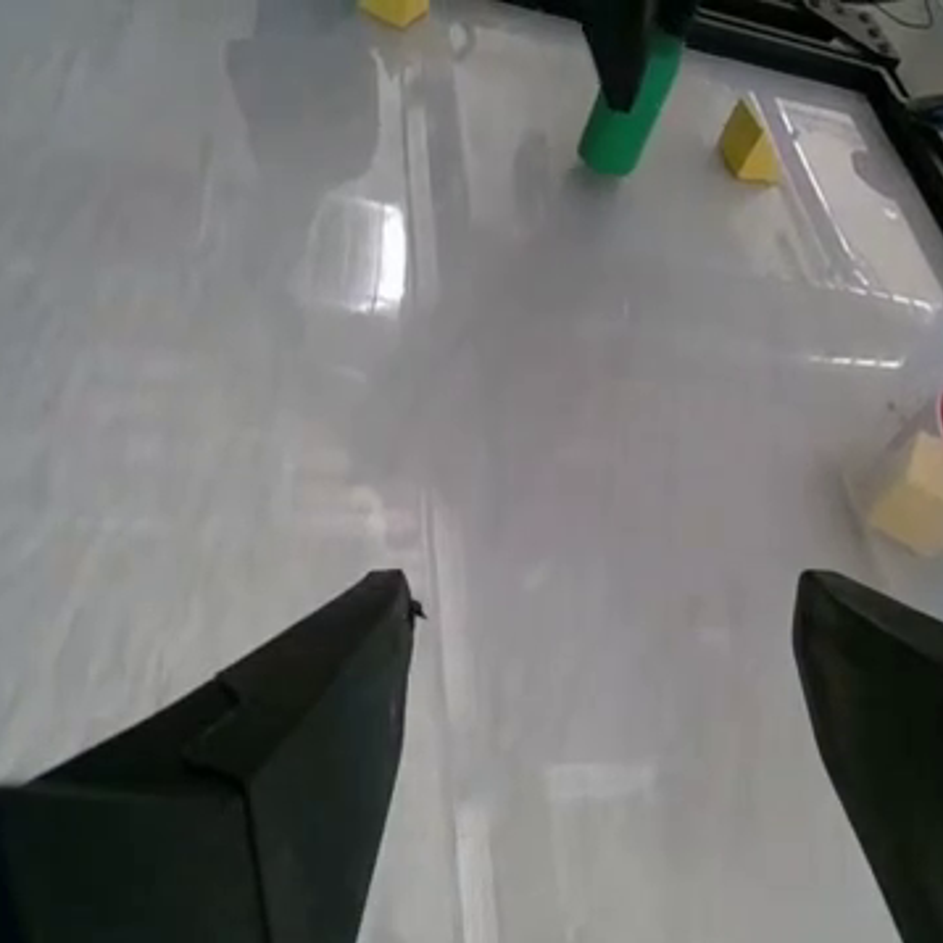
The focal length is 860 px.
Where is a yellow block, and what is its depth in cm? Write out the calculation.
Pixel: (746, 138)
Endpoints: (735, 103), (755, 182)
Span in the image = sqrt((755 - 735)**2 + (182 - 103)**2) = 81 px
True span ~ 4.4 cm
Distance = focal length * true span / span in the image = 860 * 4.4 / 81 = 46.7 cm
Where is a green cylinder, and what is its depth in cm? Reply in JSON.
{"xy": [625, 119], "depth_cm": 40.3}
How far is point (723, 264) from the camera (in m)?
0.418
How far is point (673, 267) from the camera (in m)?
0.405
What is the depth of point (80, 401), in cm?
27.4
